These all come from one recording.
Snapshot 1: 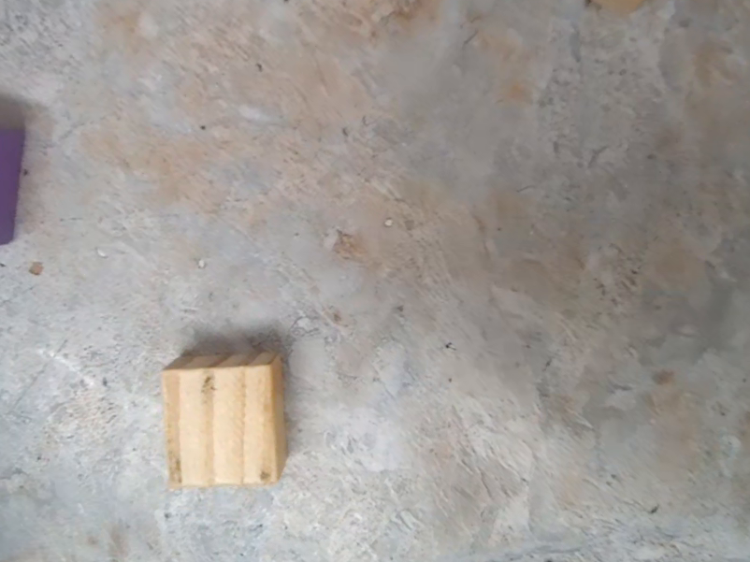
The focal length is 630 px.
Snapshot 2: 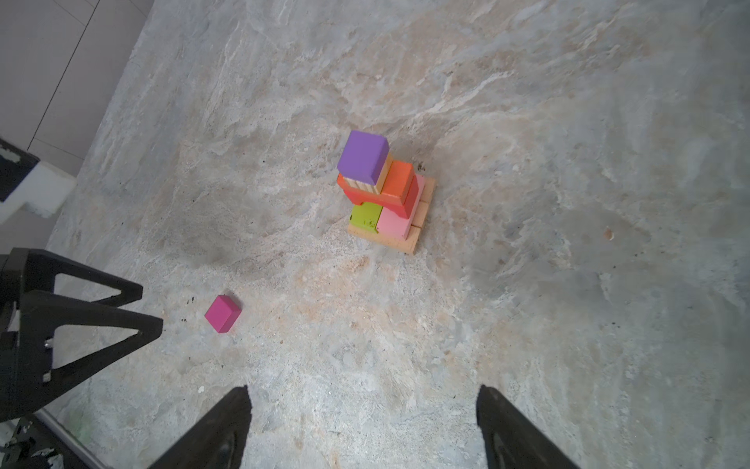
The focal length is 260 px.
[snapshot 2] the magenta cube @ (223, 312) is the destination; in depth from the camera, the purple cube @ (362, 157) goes farther
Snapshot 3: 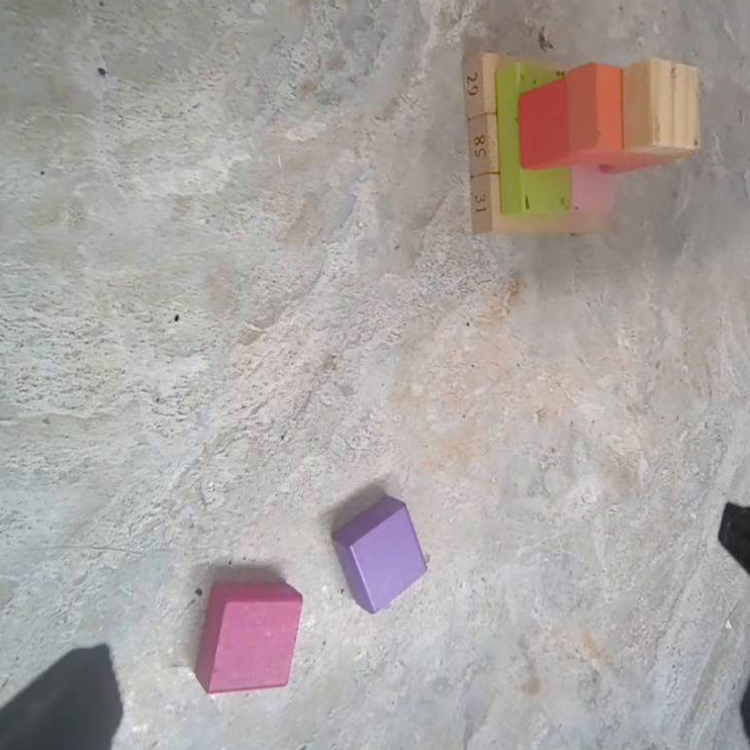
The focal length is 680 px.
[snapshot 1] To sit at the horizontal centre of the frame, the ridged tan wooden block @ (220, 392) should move right.
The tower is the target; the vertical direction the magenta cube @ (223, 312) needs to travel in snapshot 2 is up.
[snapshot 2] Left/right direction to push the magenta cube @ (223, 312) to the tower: right.
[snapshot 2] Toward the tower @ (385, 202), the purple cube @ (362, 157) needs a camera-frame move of 0.8 inches right, 1.0 inches down and 1.4 inches forward.
